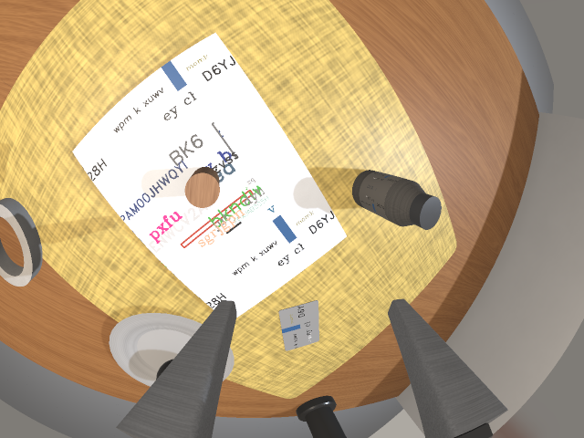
When you look at this photo, can you tell me which of the two, pixel (241, 394) or the plate at pixel (152, 343), is positioned farther away from the camera that took it? Answer: pixel (241, 394)
What margin of depth does the book at pixel (249, 163) have over the cylinder at pixel (203, 187) (centimeters)? Answer: 4.6 centimetres
Along the viewing direction, how far away is pixel (307, 259) (centimeters)? Answer: 25.0 centimetres
What's the 3D distance the bottle at pixel (396, 199) to the book at pixel (249, 163) (centimeters)? Answer: 13.3 centimetres
I need to know: is the card at pixel (300, 325) over 10 centimetres from the camera? Yes or no? Answer: yes
How far back from the lens is the bottle at pixel (396, 199) (centimeters)? Answer: 19.4 centimetres
How far apart, point to point, are the cylinder at pixel (203, 187) and the card at pixel (300, 325) (centimeters)? Answer: 23.5 centimetres
Say which is nearer to the lens: pixel (213, 104) or pixel (136, 400). Answer: pixel (213, 104)
